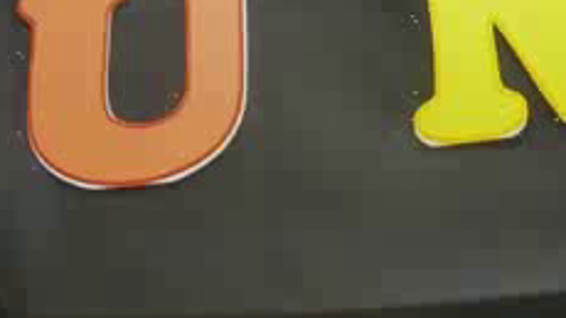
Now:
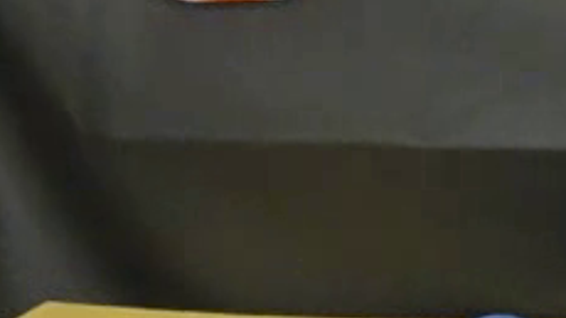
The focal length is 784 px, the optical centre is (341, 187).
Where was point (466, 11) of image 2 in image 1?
[338, 180]
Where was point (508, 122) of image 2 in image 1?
[385, 278]
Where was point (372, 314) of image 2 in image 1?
out of view
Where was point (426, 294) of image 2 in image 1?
out of view
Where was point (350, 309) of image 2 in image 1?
out of view
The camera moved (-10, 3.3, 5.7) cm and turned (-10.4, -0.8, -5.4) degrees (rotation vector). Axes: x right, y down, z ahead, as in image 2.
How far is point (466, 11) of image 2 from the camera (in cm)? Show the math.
Same point in image 1: (338, 180)
Lens distortion: too large to triangulate
Depth ≈ 69.4 cm
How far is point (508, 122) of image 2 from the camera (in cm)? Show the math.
Same point in image 1: (385, 278)
Lens distortion: too large to triangulate
Depth ≈ 68.5 cm
